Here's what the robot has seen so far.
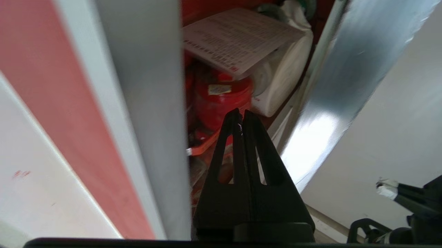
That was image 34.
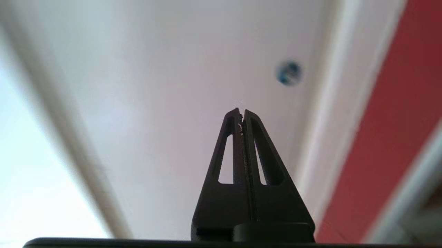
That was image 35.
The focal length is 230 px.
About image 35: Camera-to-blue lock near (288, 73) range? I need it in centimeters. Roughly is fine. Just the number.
49
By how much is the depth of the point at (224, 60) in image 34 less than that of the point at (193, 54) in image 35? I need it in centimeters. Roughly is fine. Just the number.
11
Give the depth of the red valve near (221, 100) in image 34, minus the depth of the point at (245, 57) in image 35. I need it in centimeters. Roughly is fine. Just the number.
-8
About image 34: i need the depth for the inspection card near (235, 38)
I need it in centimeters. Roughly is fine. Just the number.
37
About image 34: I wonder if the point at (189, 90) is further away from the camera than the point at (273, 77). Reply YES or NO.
NO
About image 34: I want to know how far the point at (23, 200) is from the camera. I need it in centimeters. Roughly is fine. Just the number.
28
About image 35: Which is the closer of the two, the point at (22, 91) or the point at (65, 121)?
point at (22, 91)
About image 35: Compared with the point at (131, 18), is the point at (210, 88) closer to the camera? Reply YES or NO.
NO
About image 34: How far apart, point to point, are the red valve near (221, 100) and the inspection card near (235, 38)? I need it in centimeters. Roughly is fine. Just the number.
10
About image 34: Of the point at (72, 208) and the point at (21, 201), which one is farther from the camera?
point at (72, 208)
